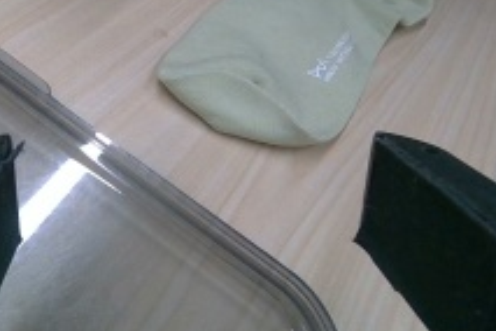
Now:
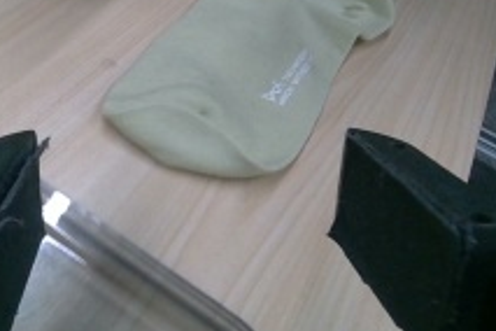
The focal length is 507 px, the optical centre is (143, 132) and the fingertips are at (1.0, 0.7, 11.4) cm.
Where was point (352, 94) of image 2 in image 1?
[393, 76]
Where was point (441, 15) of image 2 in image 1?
[475, 7]
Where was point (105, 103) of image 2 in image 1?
[160, 69]
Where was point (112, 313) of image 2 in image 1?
[172, 264]
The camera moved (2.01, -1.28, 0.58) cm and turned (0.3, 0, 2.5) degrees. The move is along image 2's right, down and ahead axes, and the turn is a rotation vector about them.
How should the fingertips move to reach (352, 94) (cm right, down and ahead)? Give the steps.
Match in image 1: (393, 76)
Lens distortion: small
Without the rotation = (393, 76) rotated by (-0.3, 0, -2.5) degrees = (390, 68)
Shift in x = 390 − 352 = 38 px
Pixels from centre = 390 − 143 = 247 px
Depth = (focal length × move right − pixels from centre × move ahead) ÷ shift = (507 × 2.01 − 247 × 0.58) ÷ 38 = (1019.07 − 143.26) ÷ 38 = 875.81 ÷ 38 = 23.0 cm
Right of the camera = (x − centre x) × depth ÷ focal length = (352 − 143) × 23.0 ÷ 507 = 9.5 cm
Down from the camera = (y − centre y) × depth ÷ focal length = (94 − 132) × 23.0 ÷ 507 = -1.7 cm
Offset = (right, down, depth) − fingertips = (9.5, -1.7, 23.0) − (1.0, 0.7, 11.4) = (8.5, -2.4, 11.6) cm
Between the fingers? no
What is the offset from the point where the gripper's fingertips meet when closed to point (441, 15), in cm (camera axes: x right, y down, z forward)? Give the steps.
Match in image 1: (475, 7)
Lens distortion: small
Without the rotation = (475, 7) rotated by (-0.3, 0, -2.5) degrees = (469, -5)
Shift in x = 469 − 441 = 28 px
Pixels from centre = 469 − 143 = 326 px
Depth = (focal length × move right − pixels from centre × move ahead) ÷ shift = (507 × 2.01 − 326 × 0.58) ÷ 28 = (1019.07 − 189.08) ÷ 28 = 829.99 ÷ 28 = 29.6 cm
Right of the camera ≈ 17.5 cm
Down from the camera ≈ -7.0 cm
Offset = (right, down, depth) − fingertips = (17.5, -7.0, 29.6) − (1.0, 0.7, 11.4) = (16.5, -7.7, 18.2) cm
Between the fingers? no
